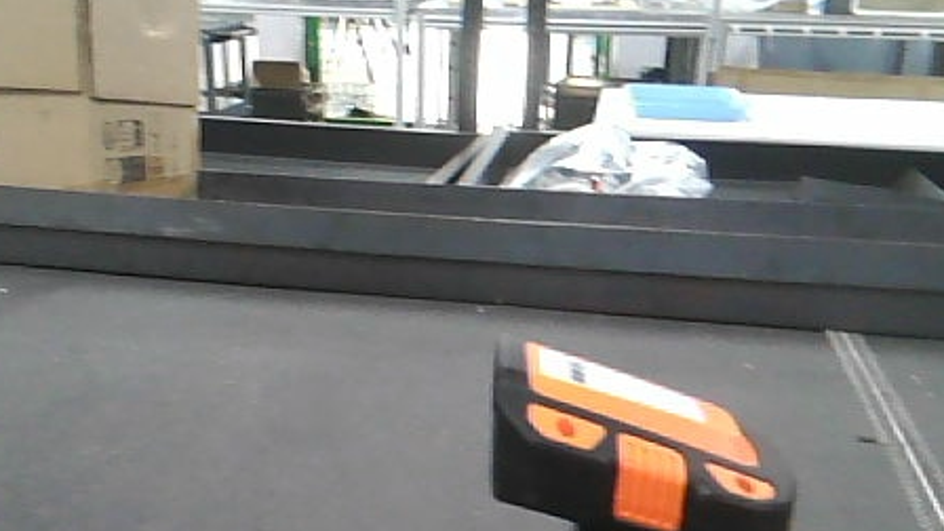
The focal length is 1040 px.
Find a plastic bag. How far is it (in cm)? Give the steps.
Pixel: (593, 159)
Edges: (531, 155), (703, 164)
Span in pixels = √((703 − 531)² + (164 − 155)²) = 172 px
Real span ≈ 27.1 cm
Distance from the camera = focal length × real span / span in pixels = 1040 × 27.1 / 172 = 163.9 cm
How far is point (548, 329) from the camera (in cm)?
87.9
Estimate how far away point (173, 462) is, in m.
0.66
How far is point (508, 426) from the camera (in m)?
0.31
